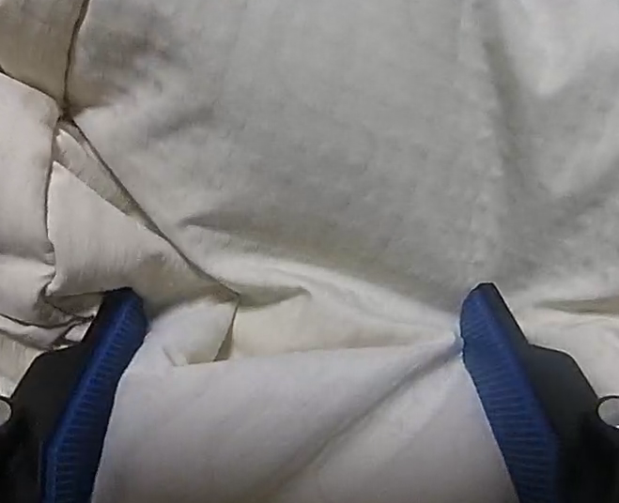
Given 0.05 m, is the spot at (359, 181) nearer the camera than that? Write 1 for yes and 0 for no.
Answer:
0
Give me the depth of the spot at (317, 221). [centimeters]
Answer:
10.5 cm
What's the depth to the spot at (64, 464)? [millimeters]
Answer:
74 mm
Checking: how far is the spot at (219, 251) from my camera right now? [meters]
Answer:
0.107 m
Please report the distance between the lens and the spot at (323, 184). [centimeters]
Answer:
10.1 cm
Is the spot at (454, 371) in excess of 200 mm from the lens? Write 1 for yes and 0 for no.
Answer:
0
